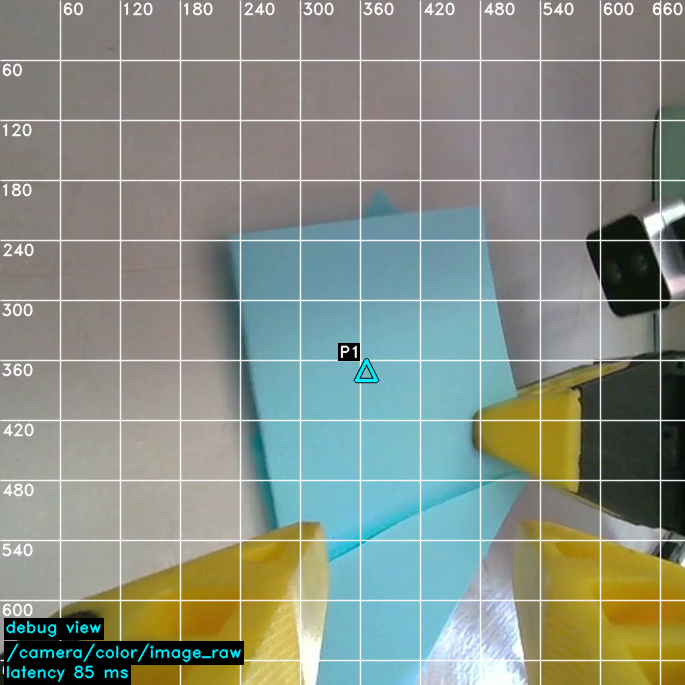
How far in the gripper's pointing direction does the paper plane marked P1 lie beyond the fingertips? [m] 0.095
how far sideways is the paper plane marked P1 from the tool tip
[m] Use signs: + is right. -0.017
